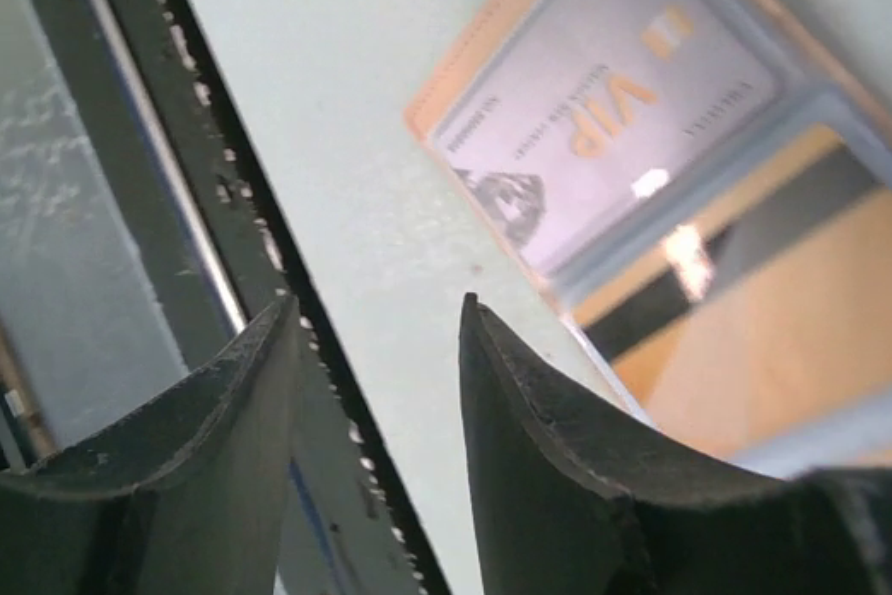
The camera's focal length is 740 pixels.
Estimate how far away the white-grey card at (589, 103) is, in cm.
20.7
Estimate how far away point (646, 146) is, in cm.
19.4
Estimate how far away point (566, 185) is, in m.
0.213
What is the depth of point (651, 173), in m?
0.195
